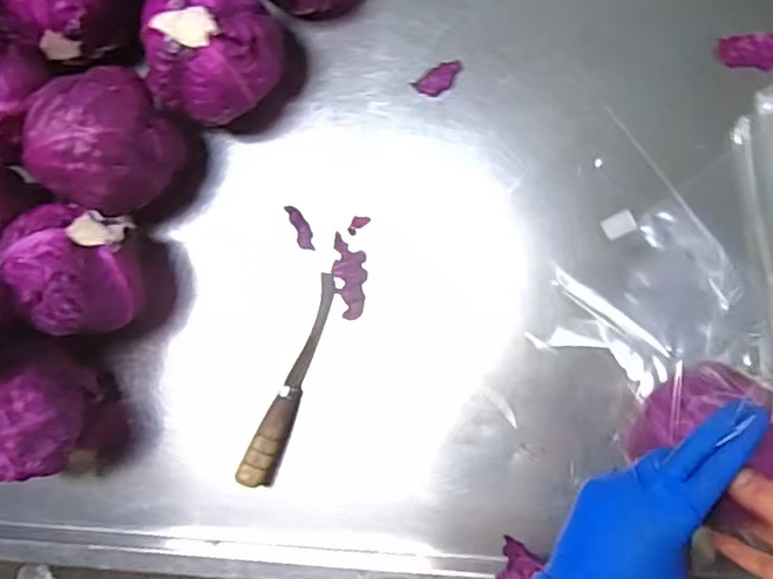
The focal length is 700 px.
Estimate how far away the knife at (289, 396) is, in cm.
63.7
